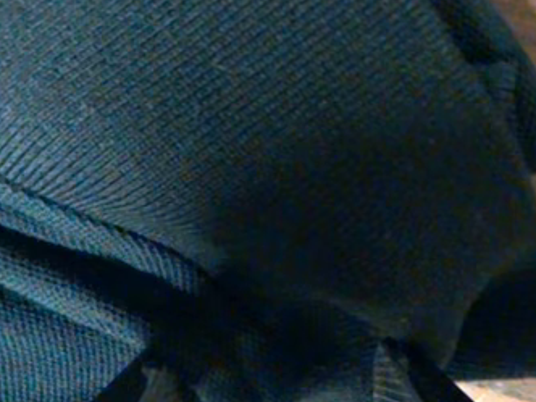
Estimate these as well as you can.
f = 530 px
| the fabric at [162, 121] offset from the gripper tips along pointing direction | 0.3 in. |
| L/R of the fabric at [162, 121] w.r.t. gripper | Left. |
